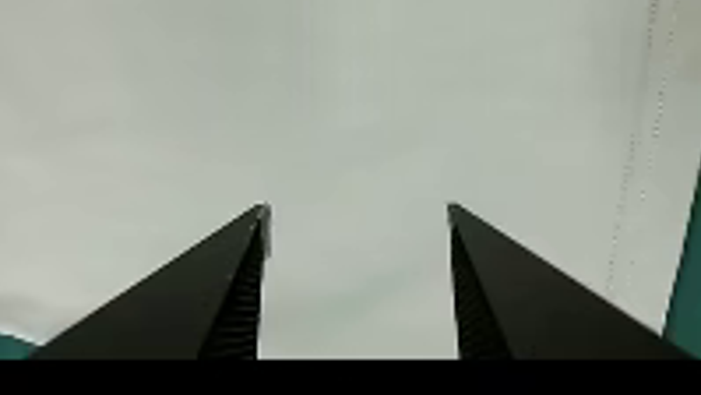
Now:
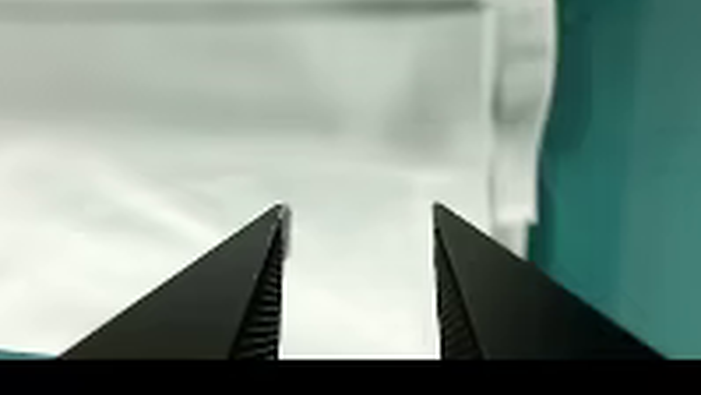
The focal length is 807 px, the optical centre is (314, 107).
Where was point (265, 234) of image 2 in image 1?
on the gripper
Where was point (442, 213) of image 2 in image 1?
on the gripper
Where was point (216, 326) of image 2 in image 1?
on the gripper
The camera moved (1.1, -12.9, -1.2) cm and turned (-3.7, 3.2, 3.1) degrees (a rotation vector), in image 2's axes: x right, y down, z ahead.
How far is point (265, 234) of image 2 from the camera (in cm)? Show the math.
Match in image 1: it moves with the camera, so can't triangulate
Depth ≈ 14.9 cm
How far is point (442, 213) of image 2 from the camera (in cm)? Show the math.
Match in image 1: it moves with the camera, so can't triangulate
Depth ≈ 16.0 cm
